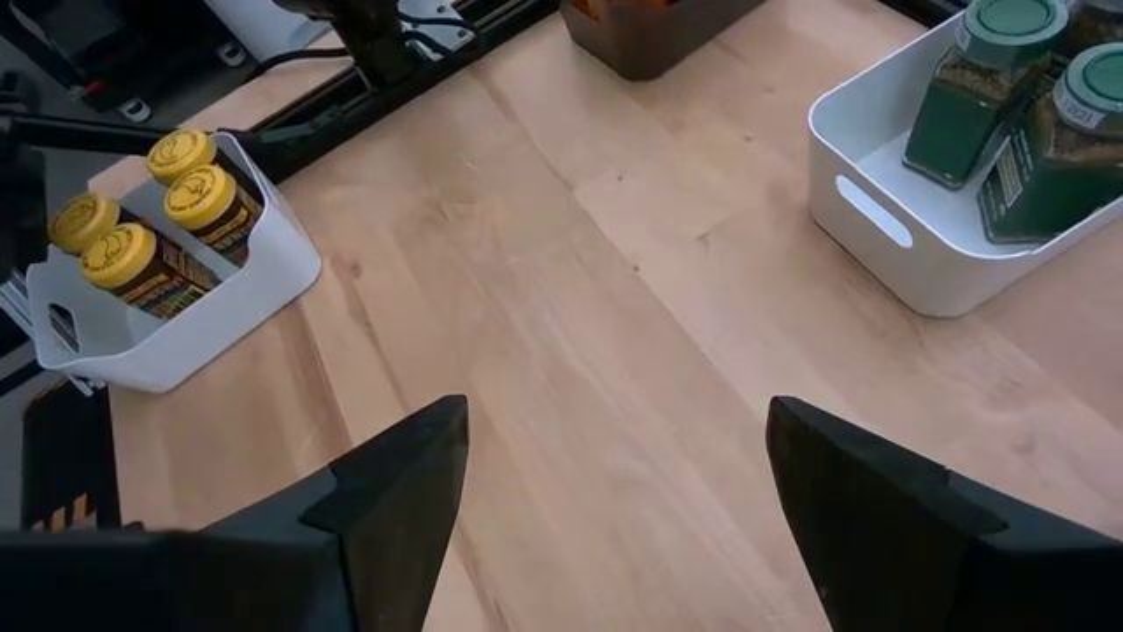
### How far is the yellow-lidded spice jar at (x=137, y=265) from where the picture was taken? Answer in millimetres. Use a full sentence.
The yellow-lidded spice jar at (x=137, y=265) lies at roughly 385 mm from the camera.

### Can you tell whether the lid at (x=200, y=193) is broader than 73 mm?
No

### How far does the lid at (x=200, y=193) lie from the point of view of this shot? Answer in millimetres. Use a full sentence.
The distance between the lens and the lid at (x=200, y=193) is 404 mm.

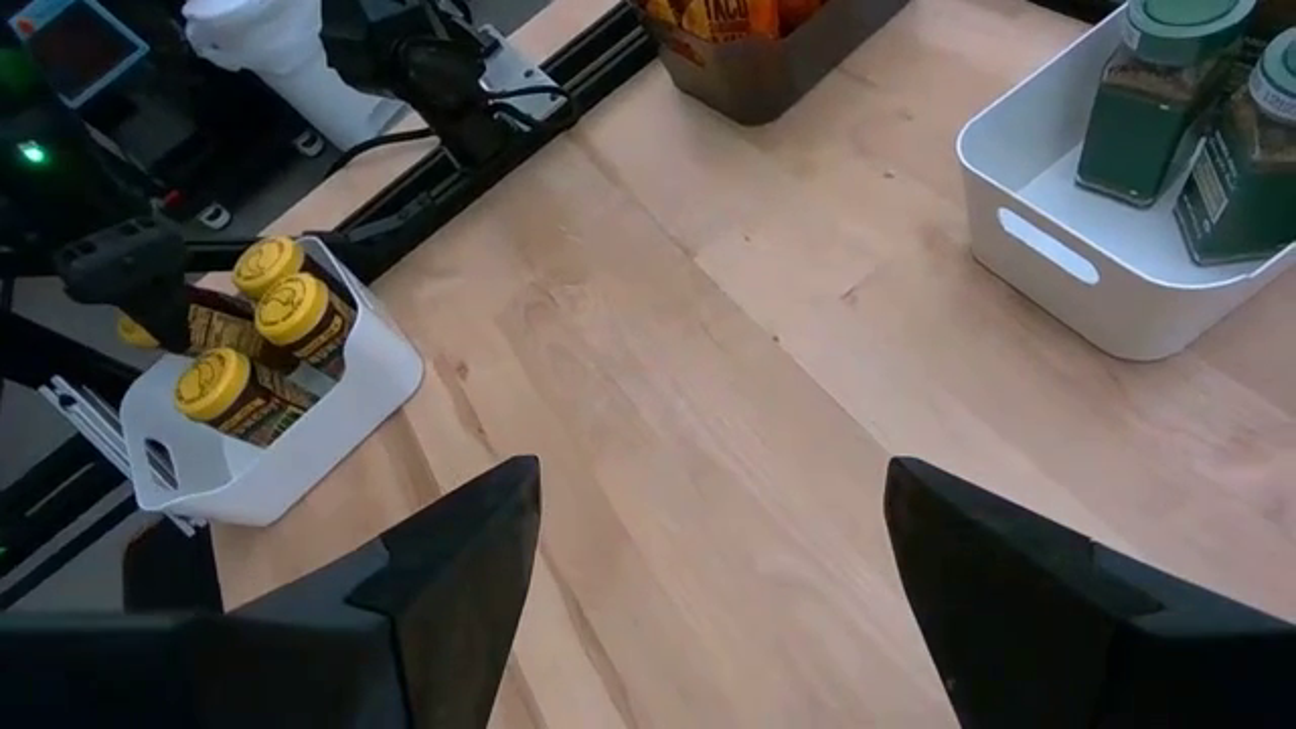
### How far is the lid at (x=1177, y=41) from where the picture was taken? Answer in millimetres. Use a full sentence.
The lid at (x=1177, y=41) lies at roughly 280 mm from the camera.

### Can you tell whether the yellow-lidded spice jar at (x=235, y=395) is broader than 30 mm?
Yes

### How far does the yellow-lidded spice jar at (x=235, y=395) lie from the point of view of this shot? Answer in millimetres. Use a full sentence.
The distance between the lens and the yellow-lidded spice jar at (x=235, y=395) is 417 mm.

